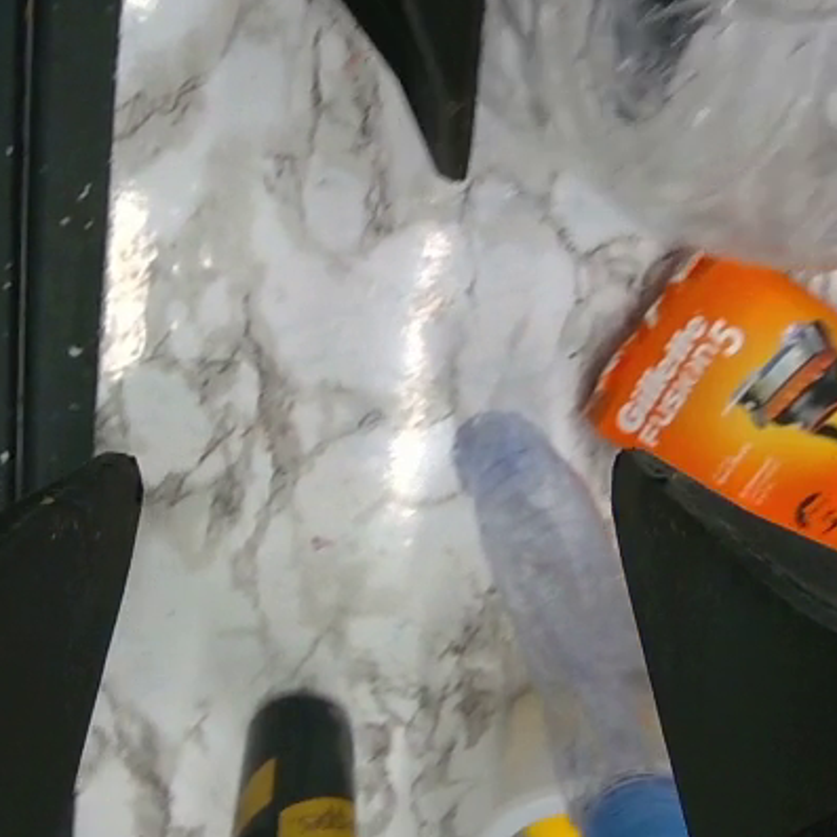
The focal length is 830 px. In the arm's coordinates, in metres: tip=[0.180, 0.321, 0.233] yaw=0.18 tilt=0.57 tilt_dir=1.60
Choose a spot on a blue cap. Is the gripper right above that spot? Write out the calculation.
Blue cap: at (637, 823)
Going straight down, the gripper lands at: (340, 249)
Gap right in the image ~ 0.062 m
Gap up in the image ~ -0.101 m
Image right, in the arm's axes = (cos(yaw), sin(yaw)) = (cos(0.18), sin(0.18)) = (0.984, 0.179)
Image up, in the arm's axes = (-sin(yaw), cos(yaw)) = (-0.179, 0.984)
Move = gap right * image right + gap up * image up = 0.062 * (0.984, 0.179) + (-0.101) * (-0.179, 0.984) = (0.079, -0.088) m
Goal = tip + move = (0.180, 0.321) + (0.079, -0.088) = (0.259, 0.233) m
Distance to move = sqrt(0.079**2 + (-0.088)**2) = 0.118 m
Lined up (within 0.02 m)? 0.118 >= 0.02, so no
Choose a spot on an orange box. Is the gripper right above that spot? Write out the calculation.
Orange box: at (745, 384)
Going straight down, the gripper lands at: (340, 249)
Gap right in the image ~ 0.178 m
Gap up in the image ~ -0.062 m
Image right, in the arm's axes = (cos(yaw), sin(yaw)) = (cos(0.18), sin(0.18)) = (0.984, 0.179)
Image up, in the arm's axes = (-sin(yaw), cos(yaw)) = (-0.179, 0.984)
Move = gap right * image right + gap up * image up = 0.178 * (0.984, 0.179) + (-0.062) * (-0.179, 0.984) = (0.186, -0.029) m
Goal = tip + move = (0.180, 0.321) + (0.186, -0.029) = (0.366, 0.292) m
Distance to move = sqrt(0.186**2 + (-0.029)**2) = 0.188 m
Lined up (within 0.02 m)? 0.188 >= 0.02, so no
